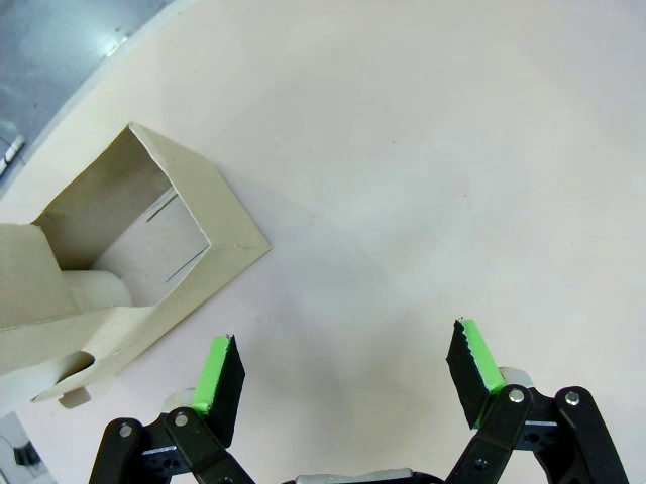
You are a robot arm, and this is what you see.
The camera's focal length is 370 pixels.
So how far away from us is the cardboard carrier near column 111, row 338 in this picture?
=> Around 17.7 centimeters
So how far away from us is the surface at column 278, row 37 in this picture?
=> Around 25.4 centimeters
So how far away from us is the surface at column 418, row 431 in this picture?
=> Around 22.4 centimeters
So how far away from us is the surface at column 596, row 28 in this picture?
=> Around 21.5 centimeters
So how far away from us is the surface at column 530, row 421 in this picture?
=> Around 7.9 centimeters
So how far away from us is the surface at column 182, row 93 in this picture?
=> Around 26.4 centimeters
